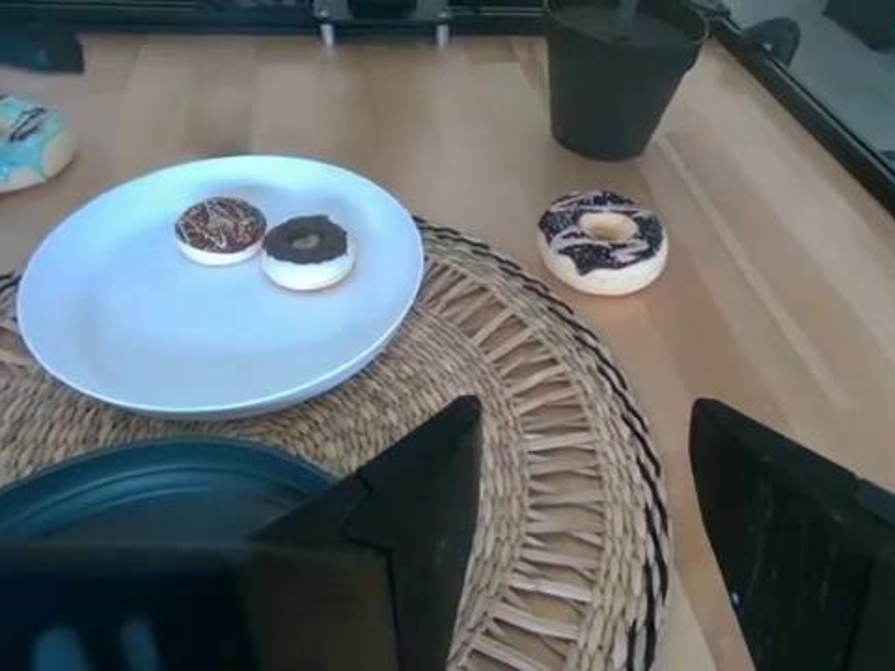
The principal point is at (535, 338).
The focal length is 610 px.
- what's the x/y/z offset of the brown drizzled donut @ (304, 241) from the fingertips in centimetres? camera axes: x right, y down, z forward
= (-13.9, -7.2, 22.9)
